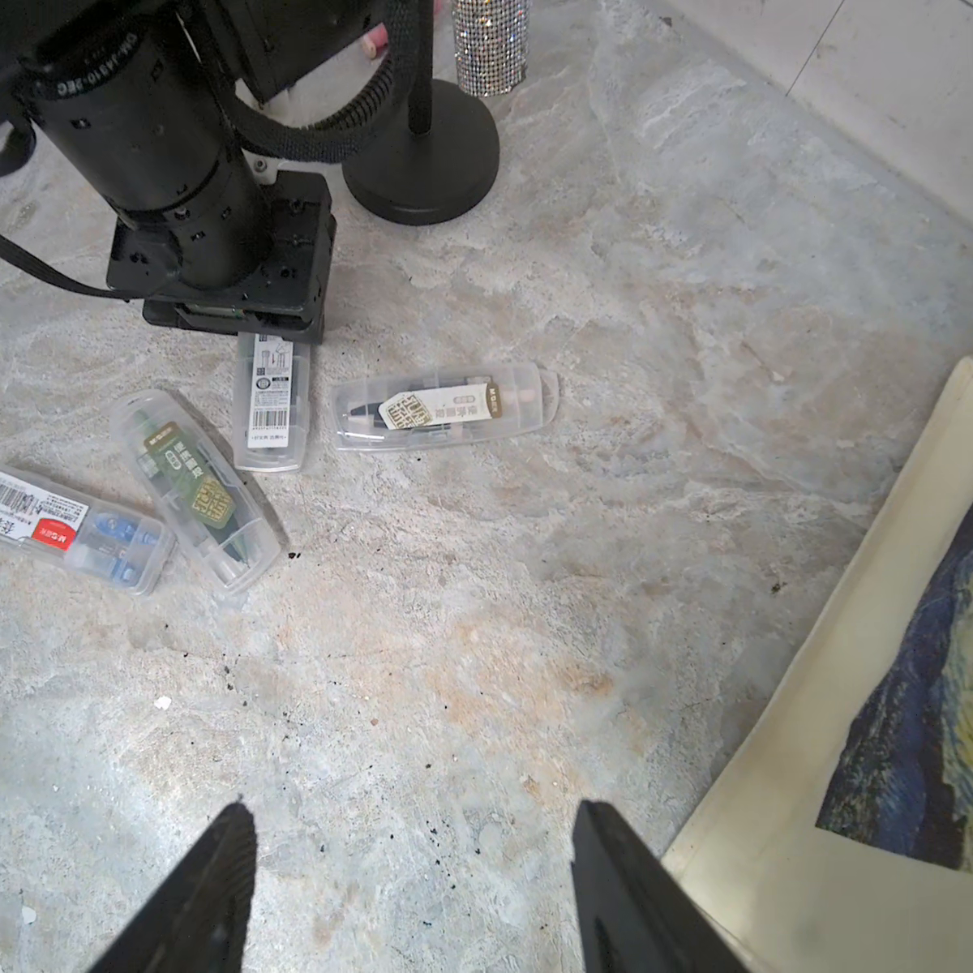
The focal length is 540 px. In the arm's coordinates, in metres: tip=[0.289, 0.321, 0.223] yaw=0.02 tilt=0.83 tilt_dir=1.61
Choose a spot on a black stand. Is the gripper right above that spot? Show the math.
Black stand: at (420, 173)
Where the gripper would land: (426, 765)
Gap right in the picture ≈ -0.006 m
Gap up in the picture ≈ 0.362 m
Picture right, in the arm's axes = (cos(yaw), sin(yaw)) = (cos(0.02), sin(0.02)) = (1.000, 0.020)
Picture up, in the arm's axes = (-sin(yaw), cos(yaw)) = (-0.020, 1.000)
Move = gap right * picture right + gap up * picture up = -0.006 * (1.000, 0.020) + 0.362 * (-0.020, 1.000) = (-0.013, 0.362) m
Goal = tip + move = (0.289, 0.321) + (-0.013, 0.362) = (0.276, 0.683) m
Distance to move = sqrt((-0.013)^2 + 0.362^2) = 0.362 m
Lined up (within 0.02 m)? 0.362 >= 0.02, so no
